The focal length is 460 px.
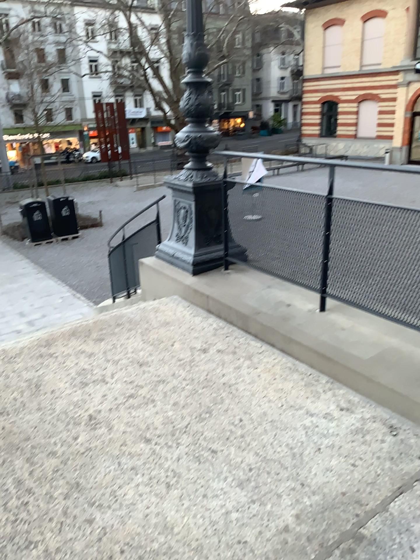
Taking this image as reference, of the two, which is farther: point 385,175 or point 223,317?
point 223,317

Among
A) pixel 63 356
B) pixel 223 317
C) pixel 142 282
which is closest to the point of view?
pixel 63 356

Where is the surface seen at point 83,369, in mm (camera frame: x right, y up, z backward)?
(-782, -595, -2883)

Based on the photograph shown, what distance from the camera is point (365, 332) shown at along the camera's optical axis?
2.86 m

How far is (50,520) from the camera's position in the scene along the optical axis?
182 centimetres

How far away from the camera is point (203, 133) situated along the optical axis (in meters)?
3.88

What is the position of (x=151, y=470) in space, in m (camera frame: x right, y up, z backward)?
(-0.26, -0.87, -2.05)

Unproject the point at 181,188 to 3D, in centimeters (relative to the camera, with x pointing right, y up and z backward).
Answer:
(-24, 75, -406)

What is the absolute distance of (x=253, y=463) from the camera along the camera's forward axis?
206 centimetres

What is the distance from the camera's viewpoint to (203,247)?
411 centimetres

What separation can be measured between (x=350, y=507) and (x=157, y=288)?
9.10 ft

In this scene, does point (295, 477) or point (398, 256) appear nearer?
point (295, 477)

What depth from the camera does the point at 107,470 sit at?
2.06 metres

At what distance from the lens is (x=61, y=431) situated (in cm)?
233

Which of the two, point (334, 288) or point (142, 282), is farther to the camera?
point (142, 282)

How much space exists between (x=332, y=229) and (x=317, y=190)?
10.9 inches

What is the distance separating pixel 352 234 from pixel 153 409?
1.58 m

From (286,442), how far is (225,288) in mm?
1612

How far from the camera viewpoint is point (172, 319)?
3516 mm

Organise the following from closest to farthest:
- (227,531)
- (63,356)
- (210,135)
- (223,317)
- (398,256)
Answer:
(227,531) < (398,256) < (63,356) < (223,317) < (210,135)

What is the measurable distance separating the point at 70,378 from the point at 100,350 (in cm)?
36

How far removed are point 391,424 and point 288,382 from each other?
59 centimetres

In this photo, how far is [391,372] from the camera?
2.48 meters
